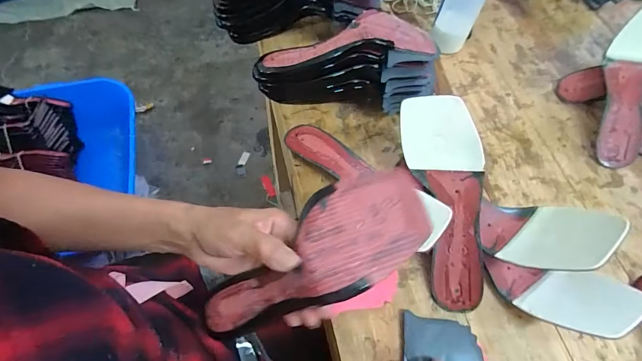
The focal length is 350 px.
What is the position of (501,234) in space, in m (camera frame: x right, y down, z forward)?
(0.210, 0.062, 0.404)

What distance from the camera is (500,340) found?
1.227 feet

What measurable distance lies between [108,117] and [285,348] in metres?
1.028

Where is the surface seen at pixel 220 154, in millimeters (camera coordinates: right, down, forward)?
(-353, -91, 1227)

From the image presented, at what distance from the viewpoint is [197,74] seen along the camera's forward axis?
4.587ft

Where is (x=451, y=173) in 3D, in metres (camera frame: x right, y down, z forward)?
(0.157, -0.009, 0.417)

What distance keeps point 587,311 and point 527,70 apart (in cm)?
39.0

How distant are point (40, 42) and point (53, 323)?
172.0cm

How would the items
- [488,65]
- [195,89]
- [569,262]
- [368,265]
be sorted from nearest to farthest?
[368,265], [569,262], [488,65], [195,89]

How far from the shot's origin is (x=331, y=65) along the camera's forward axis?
439 millimetres

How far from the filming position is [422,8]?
61.3cm

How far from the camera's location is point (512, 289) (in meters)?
0.393

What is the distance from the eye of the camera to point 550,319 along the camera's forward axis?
1.151ft

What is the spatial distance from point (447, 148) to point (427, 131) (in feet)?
0.102

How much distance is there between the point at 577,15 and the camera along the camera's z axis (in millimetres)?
633

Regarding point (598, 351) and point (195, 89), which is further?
point (195, 89)

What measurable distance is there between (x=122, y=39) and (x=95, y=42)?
0.333 ft

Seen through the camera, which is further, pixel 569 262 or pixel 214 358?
pixel 214 358

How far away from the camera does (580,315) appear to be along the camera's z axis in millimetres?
341

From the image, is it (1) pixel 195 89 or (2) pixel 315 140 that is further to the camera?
(1) pixel 195 89

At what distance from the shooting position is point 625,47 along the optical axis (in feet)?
1.611

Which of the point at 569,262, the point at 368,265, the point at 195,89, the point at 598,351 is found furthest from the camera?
the point at 195,89

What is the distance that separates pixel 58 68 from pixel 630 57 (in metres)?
1.690
